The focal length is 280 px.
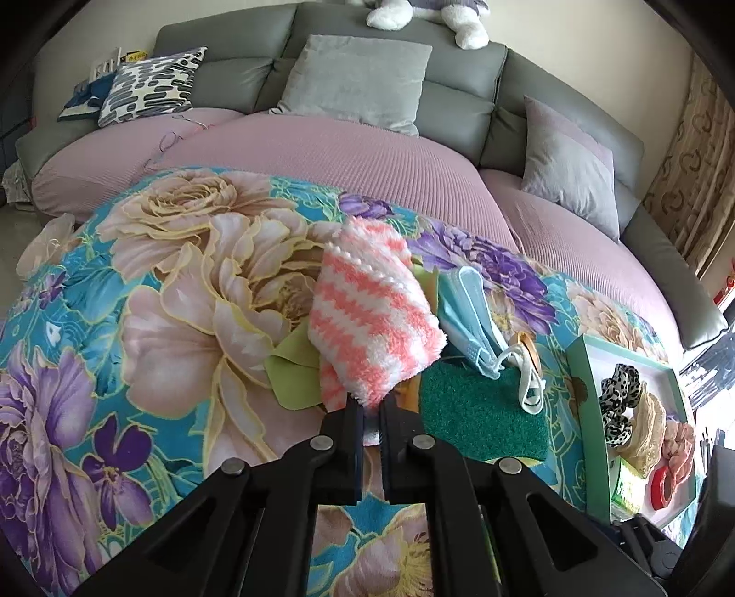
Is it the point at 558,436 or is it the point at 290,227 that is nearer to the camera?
the point at 558,436

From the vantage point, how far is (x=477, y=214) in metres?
0.416

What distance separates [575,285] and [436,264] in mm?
261

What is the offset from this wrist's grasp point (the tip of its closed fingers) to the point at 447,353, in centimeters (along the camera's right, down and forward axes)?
(5.3, -1.0, 4.9)

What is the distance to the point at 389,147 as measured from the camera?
1.659ft

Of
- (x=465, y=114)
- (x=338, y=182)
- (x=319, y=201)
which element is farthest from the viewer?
(x=465, y=114)

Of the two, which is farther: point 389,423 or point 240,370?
point 240,370

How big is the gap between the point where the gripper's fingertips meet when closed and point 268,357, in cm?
7.8

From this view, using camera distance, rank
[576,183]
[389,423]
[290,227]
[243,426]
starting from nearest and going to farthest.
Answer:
[389,423] < [243,426] < [290,227] < [576,183]

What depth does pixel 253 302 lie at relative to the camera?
0.199m

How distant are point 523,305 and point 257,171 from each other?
0.396 meters

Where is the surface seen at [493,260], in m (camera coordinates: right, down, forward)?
(0.157, -0.069, 0.320)

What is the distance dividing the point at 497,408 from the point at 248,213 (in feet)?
0.941

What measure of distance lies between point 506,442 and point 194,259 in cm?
27.2

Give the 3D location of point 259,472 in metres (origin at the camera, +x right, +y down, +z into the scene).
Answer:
(-0.031, 0.045, 0.068)

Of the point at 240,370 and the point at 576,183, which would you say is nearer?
the point at 240,370

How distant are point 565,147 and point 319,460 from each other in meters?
0.935

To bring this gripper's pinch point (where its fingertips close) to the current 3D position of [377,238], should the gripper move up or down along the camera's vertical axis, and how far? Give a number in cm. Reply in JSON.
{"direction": "up", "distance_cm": 9.1}

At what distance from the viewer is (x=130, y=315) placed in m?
0.161

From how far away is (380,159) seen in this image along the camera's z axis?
0.455 meters

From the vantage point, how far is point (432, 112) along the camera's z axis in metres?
0.672

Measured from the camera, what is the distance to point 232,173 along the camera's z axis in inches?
12.79

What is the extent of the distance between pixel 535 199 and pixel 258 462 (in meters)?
0.774

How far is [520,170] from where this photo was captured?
2.403 feet

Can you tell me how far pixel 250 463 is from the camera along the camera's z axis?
0.136m

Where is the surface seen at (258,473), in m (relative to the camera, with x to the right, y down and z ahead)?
(-0.031, 0.045, 0.068)

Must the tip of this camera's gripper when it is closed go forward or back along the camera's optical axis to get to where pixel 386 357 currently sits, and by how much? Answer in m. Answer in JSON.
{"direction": "back", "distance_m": 0.022}
